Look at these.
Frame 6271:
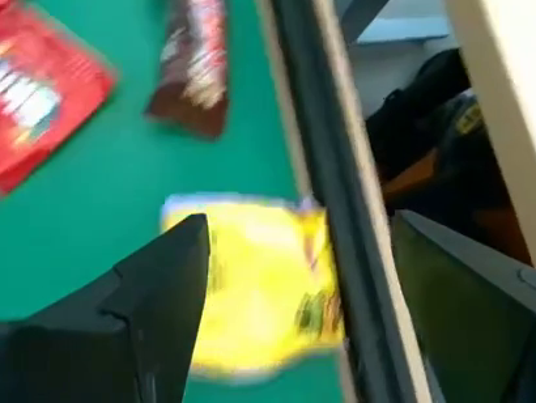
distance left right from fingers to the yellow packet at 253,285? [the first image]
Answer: left: 1.2 cm
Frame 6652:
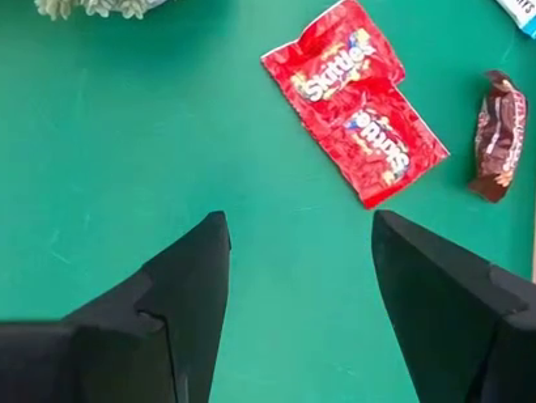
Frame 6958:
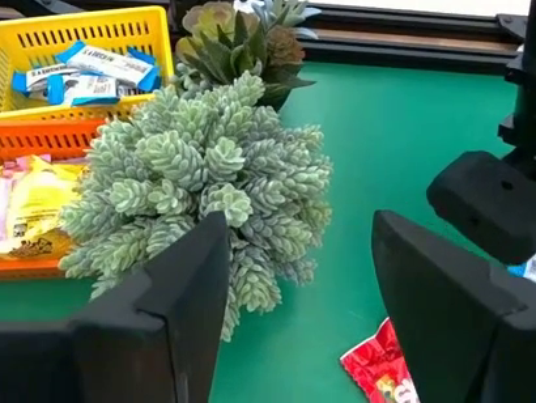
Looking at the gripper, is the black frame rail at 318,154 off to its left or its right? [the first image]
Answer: right
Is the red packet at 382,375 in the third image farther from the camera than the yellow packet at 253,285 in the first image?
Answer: yes
